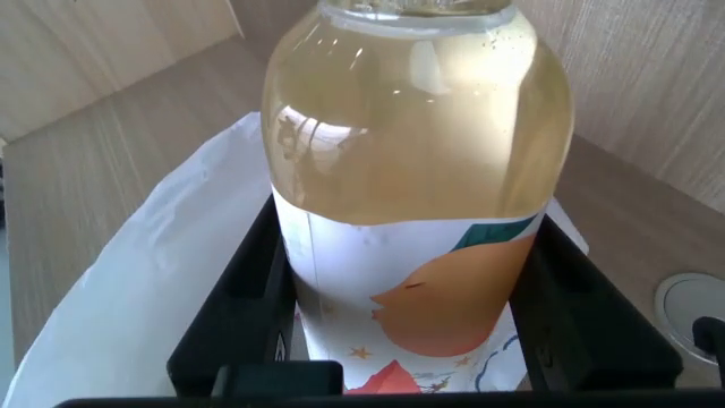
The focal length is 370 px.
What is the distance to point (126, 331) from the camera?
7.91 inches

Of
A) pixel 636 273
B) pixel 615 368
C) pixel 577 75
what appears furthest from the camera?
pixel 577 75

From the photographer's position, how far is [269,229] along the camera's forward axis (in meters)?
0.098

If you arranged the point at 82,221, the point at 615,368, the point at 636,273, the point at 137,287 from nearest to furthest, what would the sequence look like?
the point at 615,368 < the point at 137,287 < the point at 636,273 < the point at 82,221

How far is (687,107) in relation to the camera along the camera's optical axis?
0.798ft

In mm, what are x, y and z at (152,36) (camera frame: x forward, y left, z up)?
(469, 267, 213)

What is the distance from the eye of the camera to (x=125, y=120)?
447 millimetres

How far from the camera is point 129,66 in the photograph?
1.558ft

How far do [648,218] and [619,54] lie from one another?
0.121 metres

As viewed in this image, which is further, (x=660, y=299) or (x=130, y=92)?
(x=130, y=92)

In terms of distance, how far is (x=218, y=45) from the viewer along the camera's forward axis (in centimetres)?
52.1

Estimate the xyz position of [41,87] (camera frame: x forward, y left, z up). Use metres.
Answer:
(0.440, 0.382, 0.139)

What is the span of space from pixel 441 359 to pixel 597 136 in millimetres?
293

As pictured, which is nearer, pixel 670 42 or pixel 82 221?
pixel 670 42

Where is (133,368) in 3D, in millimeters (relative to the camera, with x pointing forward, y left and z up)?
(202, 125, -90)

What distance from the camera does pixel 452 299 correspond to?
0.082 meters

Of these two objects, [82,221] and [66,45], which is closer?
[82,221]

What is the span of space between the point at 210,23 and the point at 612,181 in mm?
504

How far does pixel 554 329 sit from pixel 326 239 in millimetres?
52

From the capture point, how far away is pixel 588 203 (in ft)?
0.952

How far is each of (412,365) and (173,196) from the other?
203mm

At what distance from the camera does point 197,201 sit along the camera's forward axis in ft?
0.830

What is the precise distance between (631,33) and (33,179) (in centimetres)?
56.4
